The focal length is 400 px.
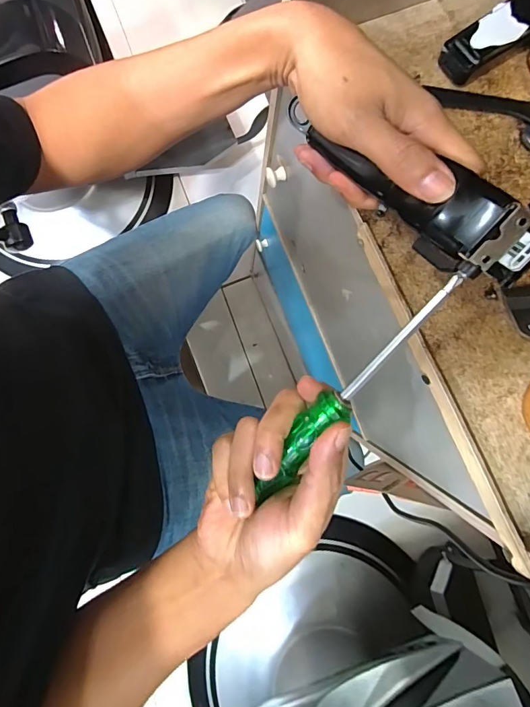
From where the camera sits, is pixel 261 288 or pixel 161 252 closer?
pixel 161 252

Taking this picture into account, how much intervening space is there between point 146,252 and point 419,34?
429mm

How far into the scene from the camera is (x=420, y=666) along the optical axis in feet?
2.438

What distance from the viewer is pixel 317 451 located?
255 millimetres

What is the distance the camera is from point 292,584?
3.742ft

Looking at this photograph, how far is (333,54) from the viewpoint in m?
0.205

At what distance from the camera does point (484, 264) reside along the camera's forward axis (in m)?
0.221

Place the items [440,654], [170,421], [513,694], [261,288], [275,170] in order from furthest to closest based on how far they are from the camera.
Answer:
[261,288] > [440,654] > [513,694] > [170,421] > [275,170]

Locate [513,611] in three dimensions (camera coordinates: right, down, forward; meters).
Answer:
(0.602, 0.603, 1.197)

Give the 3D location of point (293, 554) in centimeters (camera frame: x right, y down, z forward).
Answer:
(1.4, 10.9, 26.2)

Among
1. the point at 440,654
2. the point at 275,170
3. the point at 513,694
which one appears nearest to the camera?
the point at 275,170

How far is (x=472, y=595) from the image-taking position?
1.221m

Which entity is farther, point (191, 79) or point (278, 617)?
point (278, 617)

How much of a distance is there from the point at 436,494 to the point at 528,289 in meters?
0.196

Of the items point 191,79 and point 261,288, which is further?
point 261,288

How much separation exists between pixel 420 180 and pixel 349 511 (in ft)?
3.543

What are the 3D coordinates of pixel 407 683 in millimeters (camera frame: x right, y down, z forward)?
(200, 462, 719)

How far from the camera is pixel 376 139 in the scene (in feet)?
0.696

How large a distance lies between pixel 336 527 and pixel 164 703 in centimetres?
88.9

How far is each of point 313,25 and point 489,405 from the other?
26.7cm

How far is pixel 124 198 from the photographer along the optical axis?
42.42 inches

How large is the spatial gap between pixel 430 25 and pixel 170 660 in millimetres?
519

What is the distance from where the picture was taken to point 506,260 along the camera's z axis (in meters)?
0.217
